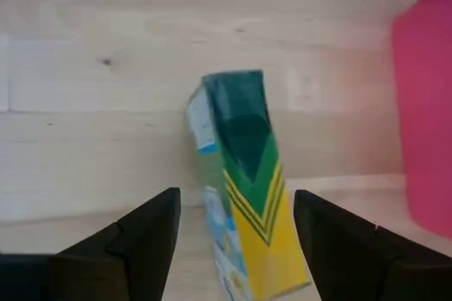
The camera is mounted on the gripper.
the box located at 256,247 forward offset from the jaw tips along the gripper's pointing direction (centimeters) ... 0.7
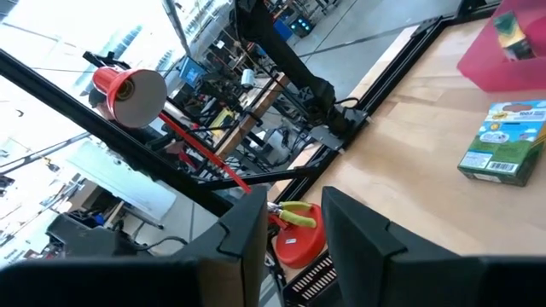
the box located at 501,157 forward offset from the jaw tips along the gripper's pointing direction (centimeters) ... 23.9
